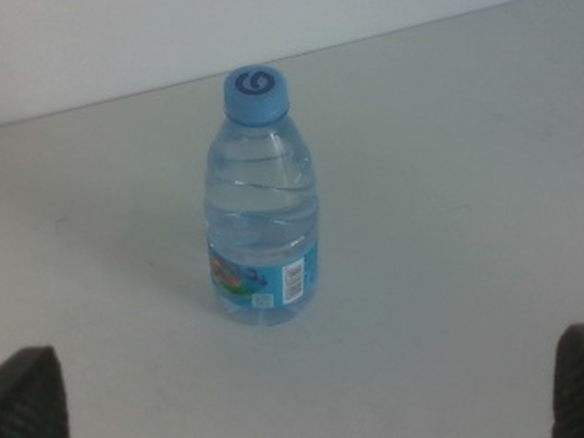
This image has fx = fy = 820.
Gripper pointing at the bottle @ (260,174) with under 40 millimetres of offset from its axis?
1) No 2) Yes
1) No
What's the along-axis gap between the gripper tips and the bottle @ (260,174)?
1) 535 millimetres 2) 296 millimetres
2) 296 millimetres
